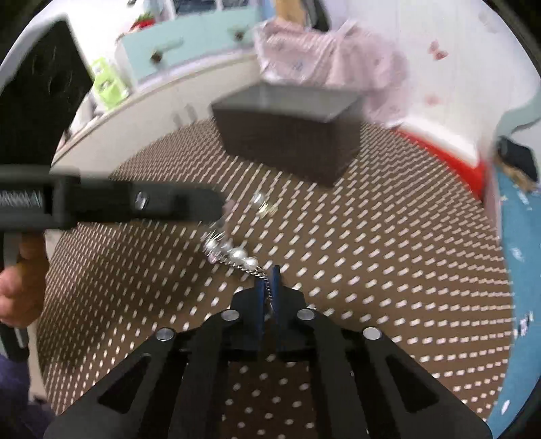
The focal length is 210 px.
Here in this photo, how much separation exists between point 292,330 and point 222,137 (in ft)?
0.70

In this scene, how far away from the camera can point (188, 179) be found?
0.767ft

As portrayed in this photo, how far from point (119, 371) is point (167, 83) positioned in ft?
2.99

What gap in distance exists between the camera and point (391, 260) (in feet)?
0.44

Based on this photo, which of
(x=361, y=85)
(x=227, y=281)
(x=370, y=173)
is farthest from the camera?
(x=361, y=85)

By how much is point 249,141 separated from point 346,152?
9.5 cm

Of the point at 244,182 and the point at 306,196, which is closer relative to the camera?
the point at 306,196

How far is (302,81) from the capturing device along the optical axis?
2.346 feet

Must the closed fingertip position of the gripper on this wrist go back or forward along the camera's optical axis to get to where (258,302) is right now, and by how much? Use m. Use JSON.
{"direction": "back", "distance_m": 0.037}

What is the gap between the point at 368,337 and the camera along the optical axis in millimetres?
61

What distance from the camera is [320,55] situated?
1.879 ft

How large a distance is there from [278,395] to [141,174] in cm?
32.0

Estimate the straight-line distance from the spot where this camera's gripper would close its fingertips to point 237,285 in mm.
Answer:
27

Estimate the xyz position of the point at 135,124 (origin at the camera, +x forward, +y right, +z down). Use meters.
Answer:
(0.627, -0.510, -0.392)

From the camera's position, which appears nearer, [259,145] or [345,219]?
[345,219]

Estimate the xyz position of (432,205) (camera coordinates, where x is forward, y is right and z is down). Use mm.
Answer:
(157, 163, -20)

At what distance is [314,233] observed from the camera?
0.16 meters

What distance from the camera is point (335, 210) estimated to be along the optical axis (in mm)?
172

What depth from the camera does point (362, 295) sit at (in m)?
0.12

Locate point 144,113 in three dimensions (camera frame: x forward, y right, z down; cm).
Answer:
(62.8, -47.8, -43.4)

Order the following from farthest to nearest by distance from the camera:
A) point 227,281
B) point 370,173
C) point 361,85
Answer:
point 361,85 → point 370,173 → point 227,281

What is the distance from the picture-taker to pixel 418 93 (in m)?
0.86

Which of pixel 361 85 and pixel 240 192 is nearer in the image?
pixel 240 192

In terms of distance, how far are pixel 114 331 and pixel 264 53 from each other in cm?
112.2

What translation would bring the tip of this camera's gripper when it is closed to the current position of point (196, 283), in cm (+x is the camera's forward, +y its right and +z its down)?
(1.8, -5.4, 0.8)

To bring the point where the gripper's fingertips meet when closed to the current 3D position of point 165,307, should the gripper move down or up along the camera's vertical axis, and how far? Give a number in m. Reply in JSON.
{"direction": "down", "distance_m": 0.026}

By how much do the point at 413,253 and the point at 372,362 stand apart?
0.12 metres
